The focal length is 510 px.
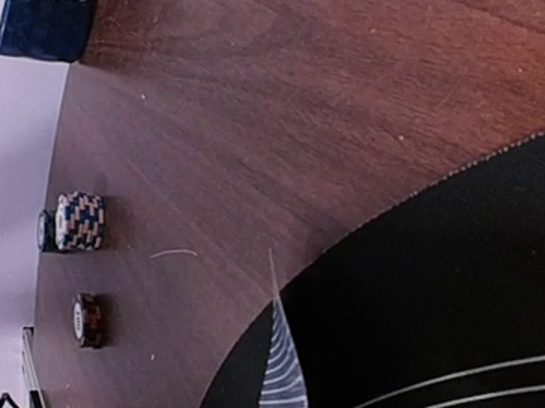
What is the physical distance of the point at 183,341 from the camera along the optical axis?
230 mm

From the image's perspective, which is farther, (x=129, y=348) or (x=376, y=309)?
(x=129, y=348)

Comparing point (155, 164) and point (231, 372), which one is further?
point (155, 164)

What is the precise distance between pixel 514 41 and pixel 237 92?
12.3 centimetres

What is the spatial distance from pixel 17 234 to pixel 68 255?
23.9 cm

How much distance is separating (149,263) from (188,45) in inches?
4.60

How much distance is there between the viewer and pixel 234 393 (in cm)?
18.7

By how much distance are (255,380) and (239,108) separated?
4.14 inches

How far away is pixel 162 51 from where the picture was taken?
279mm

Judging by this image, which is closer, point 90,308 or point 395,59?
point 395,59

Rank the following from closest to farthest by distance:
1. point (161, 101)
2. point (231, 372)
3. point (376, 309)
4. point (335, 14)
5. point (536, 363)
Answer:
1. point (536, 363)
2. point (376, 309)
3. point (335, 14)
4. point (231, 372)
5. point (161, 101)

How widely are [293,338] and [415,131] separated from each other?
76mm

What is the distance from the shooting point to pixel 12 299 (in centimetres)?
65.2

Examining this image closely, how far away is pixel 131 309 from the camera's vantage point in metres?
0.293

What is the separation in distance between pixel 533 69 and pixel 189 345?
0.185 m

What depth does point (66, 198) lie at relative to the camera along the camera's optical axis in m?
0.344

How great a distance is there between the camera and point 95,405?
35.8 centimetres

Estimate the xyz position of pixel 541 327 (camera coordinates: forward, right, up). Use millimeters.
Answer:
(93, 55, -26)

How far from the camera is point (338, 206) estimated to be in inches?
5.94

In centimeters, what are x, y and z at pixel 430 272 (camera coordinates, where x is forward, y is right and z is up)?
(11.8, 3.8, -1.7)

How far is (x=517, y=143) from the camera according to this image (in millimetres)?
103

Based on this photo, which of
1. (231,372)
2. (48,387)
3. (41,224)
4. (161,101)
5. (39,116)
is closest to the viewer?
(231,372)

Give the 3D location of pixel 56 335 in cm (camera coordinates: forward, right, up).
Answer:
(47.5, -21.9, -13.3)
